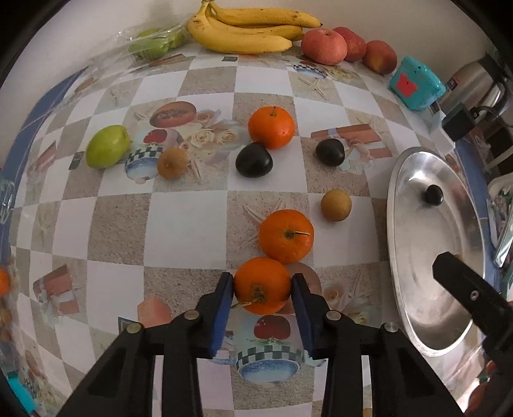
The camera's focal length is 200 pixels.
Test: the orange at (285, 235) width greater than 3in? Nope
What's the distance between the orange at (285, 235) and the metal bowl at (421, 229)? Round it. Approx. 7in
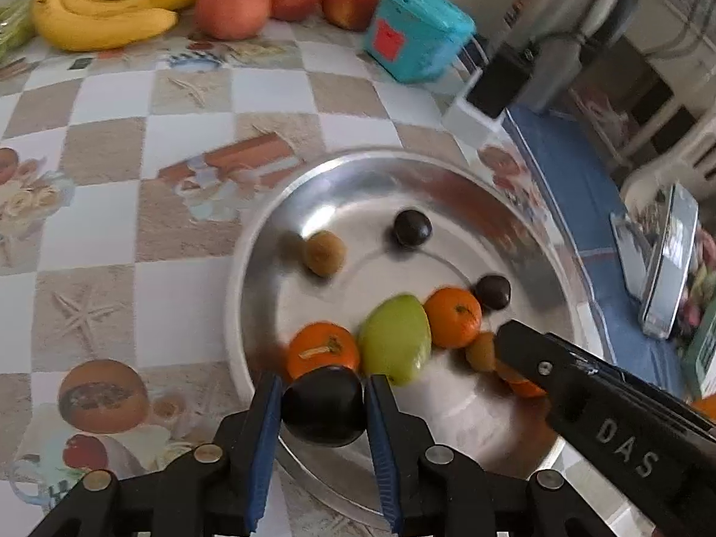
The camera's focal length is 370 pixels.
Test: the dark fruit at (411, 226) width greater than 2in? Nope
What's the distance between the teal box at (418, 32) and the big silver plate at (354, 193)? Round it. Approx. 7in
